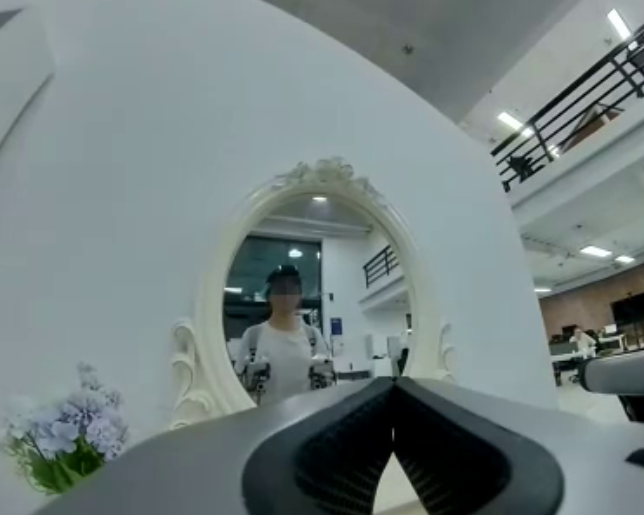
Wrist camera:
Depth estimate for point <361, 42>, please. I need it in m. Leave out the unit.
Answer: 3.42
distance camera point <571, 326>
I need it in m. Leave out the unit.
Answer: 4.69
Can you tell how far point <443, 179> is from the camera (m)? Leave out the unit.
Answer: 0.87
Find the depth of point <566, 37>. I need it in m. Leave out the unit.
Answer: 2.03
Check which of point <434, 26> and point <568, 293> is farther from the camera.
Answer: point <568, 293>
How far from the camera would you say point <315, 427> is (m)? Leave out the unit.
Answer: 0.07
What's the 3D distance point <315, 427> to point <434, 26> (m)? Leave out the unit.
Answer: 4.83
